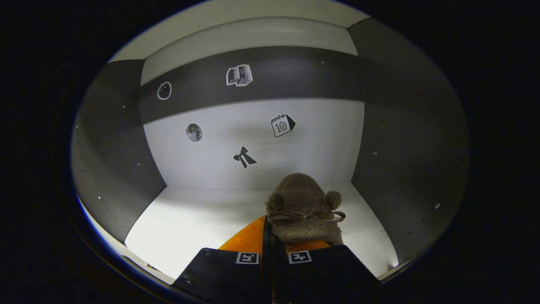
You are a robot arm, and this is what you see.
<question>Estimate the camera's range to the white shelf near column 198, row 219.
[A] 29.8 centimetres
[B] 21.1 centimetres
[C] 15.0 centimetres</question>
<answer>[B] 21.1 centimetres</answer>
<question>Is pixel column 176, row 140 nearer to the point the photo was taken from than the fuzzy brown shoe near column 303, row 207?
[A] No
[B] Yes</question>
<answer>[A] No</answer>
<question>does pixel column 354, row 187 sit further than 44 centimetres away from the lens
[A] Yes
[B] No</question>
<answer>[B] No</answer>
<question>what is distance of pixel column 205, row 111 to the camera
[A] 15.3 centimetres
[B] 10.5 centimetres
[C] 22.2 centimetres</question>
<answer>[C] 22.2 centimetres</answer>
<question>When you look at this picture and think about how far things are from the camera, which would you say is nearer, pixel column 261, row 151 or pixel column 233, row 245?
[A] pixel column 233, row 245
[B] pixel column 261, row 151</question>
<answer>[A] pixel column 233, row 245</answer>
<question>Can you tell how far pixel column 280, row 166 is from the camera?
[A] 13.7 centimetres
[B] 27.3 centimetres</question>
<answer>[B] 27.3 centimetres</answer>
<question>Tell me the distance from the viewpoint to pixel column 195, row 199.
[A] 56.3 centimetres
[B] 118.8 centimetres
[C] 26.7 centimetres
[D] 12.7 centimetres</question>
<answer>[C] 26.7 centimetres</answer>
